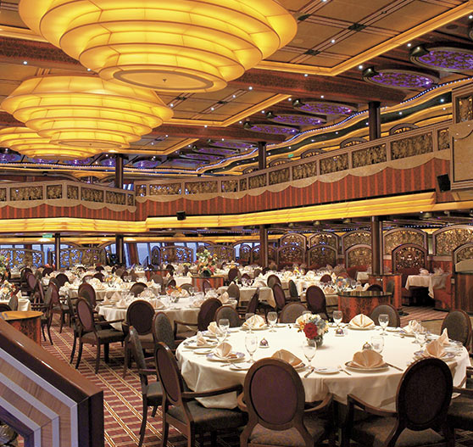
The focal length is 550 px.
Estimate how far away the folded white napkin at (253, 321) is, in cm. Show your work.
Edges: (242, 325), (266, 323)
True span ≈ 25.4 cm
Span in the image = √((266 − 242)² + (325 − 323)²) = 24 px
Distance = focal length × true span ÷ span in the image = 550 × 25.4 ÷ 24 = 582.1 cm
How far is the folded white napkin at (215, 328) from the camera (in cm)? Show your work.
Edges: (207, 330), (221, 330)
True span ≈ 13.5 cm
Span in the image = 221 − 207 = 14 px
Distance = focal length × true span ÷ span in the image = 550 × 13.5 ÷ 14 = 530.4 cm
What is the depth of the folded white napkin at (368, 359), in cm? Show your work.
Edges: (351, 360), (383, 360)
True span ≈ 22.6 cm
Span in the image = 383 − 351 = 32 px
Distance = focal length × true span ÷ span in the image = 550 × 22.6 ÷ 32 = 388.4 cm
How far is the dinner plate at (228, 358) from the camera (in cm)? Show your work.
Edges: (207, 357), (245, 356)
True span ≈ 29.4 cm
Span in the image = √((245 − 207)² + (357 − 356)²) = 38 px
Distance = focal length × true span ÷ span in the image = 550 × 29.4 ÷ 38 = 425.5 cm
